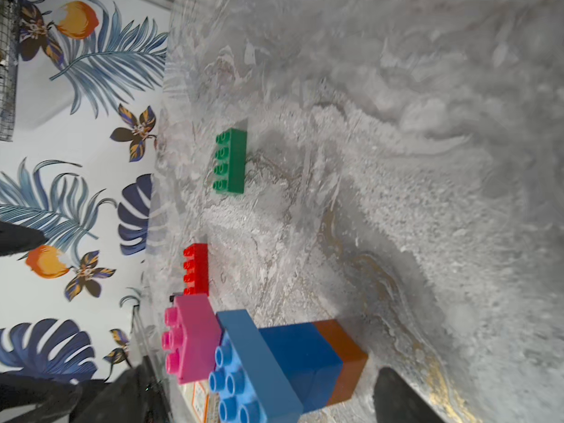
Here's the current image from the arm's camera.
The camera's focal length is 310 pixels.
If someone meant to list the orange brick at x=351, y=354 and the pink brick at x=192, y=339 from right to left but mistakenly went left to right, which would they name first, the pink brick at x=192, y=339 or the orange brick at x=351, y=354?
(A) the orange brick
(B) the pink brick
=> B
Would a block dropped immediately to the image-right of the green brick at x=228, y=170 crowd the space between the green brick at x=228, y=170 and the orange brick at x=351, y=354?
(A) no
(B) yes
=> B
